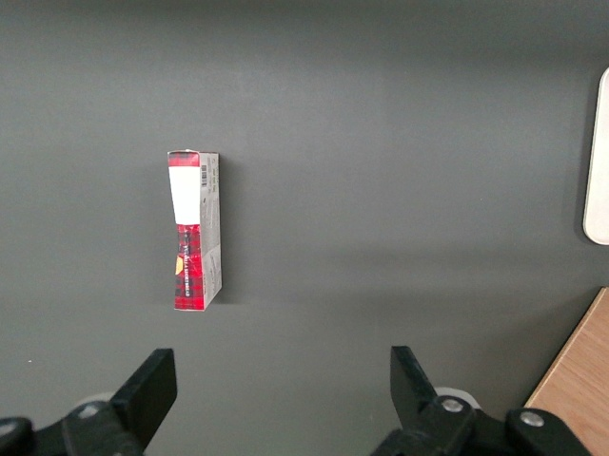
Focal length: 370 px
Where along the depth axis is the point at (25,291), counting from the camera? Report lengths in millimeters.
566

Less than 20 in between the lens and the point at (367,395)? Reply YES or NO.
NO.

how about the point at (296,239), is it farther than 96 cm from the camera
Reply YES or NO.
NO.

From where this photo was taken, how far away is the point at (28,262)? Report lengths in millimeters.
557

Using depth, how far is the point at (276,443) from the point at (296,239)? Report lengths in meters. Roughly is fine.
0.35

